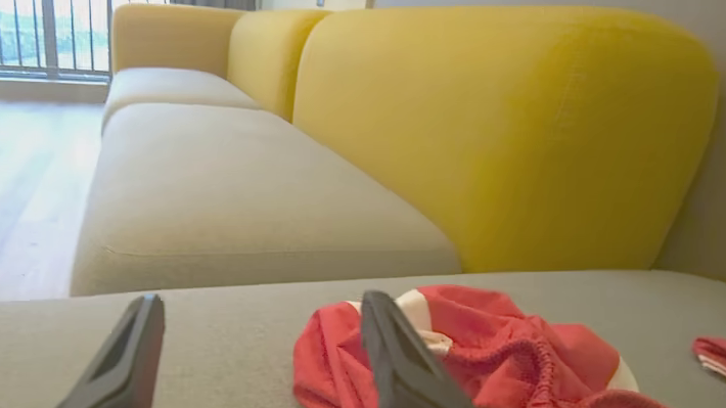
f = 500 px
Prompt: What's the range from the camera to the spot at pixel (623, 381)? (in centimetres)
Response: 32.2 cm

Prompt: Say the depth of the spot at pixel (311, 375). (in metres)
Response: 0.306 m

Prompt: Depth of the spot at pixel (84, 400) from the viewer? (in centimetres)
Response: 6.8 cm

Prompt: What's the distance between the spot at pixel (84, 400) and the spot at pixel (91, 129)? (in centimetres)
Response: 300.3 cm

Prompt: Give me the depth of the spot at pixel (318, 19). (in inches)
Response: 68.2 in

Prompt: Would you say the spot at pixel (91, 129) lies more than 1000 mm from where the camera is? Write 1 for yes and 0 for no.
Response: 1

